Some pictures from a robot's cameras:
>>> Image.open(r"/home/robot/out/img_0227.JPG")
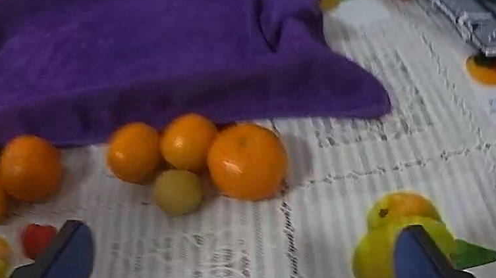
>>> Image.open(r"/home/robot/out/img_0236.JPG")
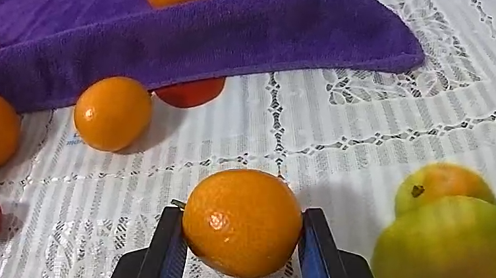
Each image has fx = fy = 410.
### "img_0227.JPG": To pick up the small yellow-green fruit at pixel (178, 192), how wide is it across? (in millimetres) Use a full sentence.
The width of the small yellow-green fruit at pixel (178, 192) is 28mm.

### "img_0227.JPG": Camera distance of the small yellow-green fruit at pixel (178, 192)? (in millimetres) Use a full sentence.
Along the camera's viewing axis, the small yellow-green fruit at pixel (178, 192) is 208mm out.

